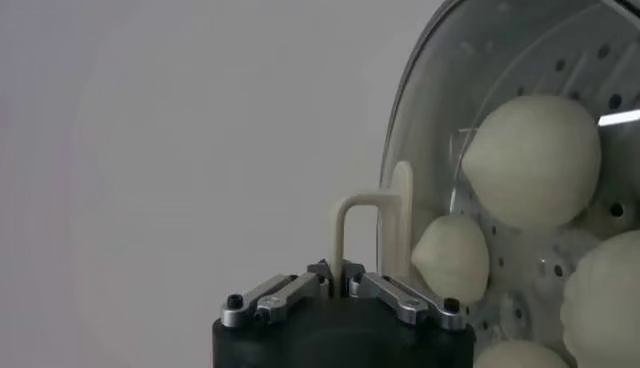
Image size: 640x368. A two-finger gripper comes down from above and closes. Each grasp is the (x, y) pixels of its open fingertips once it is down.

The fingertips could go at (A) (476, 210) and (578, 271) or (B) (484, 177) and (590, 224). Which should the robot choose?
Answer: B

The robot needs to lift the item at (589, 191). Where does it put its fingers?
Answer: [[528, 239], [535, 85]]

